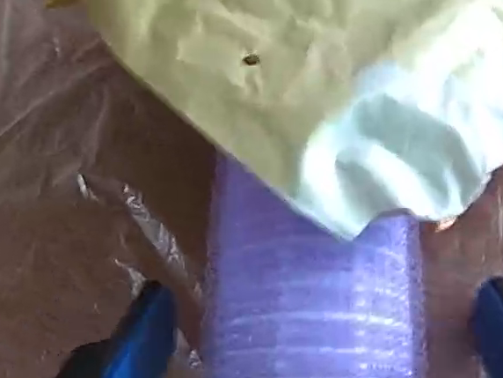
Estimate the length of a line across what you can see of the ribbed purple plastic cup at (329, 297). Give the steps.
True span ≈ 4.1 cm
Edges: (204, 288), (422, 304)
Span in pixels = √((422 - 204)² + (304 - 288)²) = 219 px
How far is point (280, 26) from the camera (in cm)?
10.0
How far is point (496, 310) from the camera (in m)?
0.105
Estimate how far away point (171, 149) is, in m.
0.158
